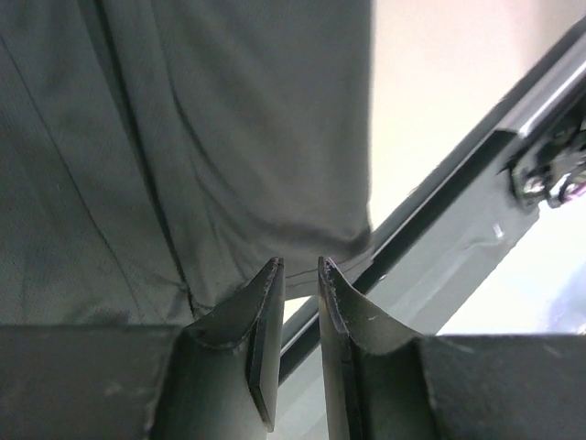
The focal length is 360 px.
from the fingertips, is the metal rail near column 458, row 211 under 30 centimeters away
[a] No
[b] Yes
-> [b]
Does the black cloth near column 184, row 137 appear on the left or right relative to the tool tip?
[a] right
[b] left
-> [b]
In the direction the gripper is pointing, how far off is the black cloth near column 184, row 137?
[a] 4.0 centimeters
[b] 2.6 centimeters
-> [a]
